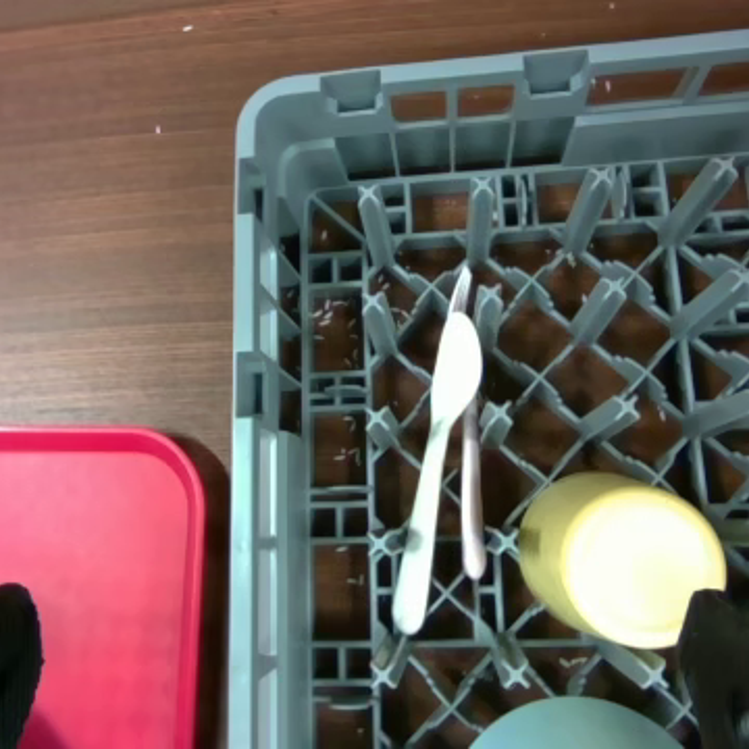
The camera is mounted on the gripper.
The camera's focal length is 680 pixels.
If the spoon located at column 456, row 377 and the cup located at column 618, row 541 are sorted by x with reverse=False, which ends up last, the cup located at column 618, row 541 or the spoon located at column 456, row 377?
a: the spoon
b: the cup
b
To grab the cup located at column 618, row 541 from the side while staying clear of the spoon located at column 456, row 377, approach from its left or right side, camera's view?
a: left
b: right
b
